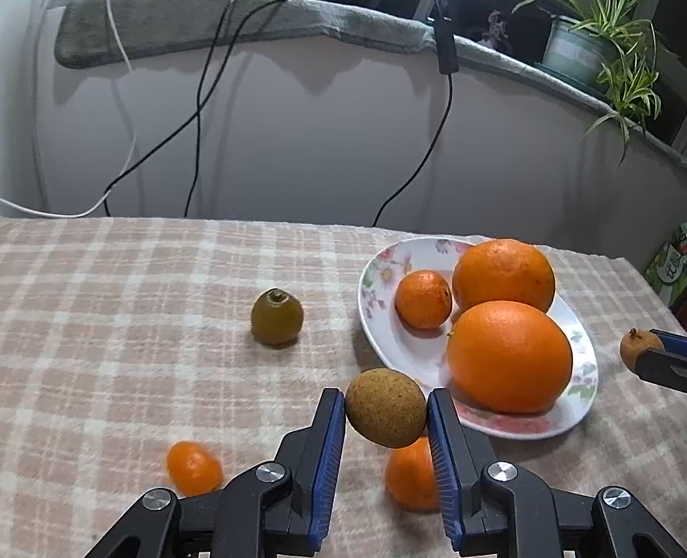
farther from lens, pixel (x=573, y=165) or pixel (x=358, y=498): Pixel (x=573, y=165)
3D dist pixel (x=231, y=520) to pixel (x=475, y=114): 20 inches
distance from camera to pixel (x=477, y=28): 38 inches
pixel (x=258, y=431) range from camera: 7 inches
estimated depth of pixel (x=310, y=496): 3 inches
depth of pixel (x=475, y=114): 17 inches
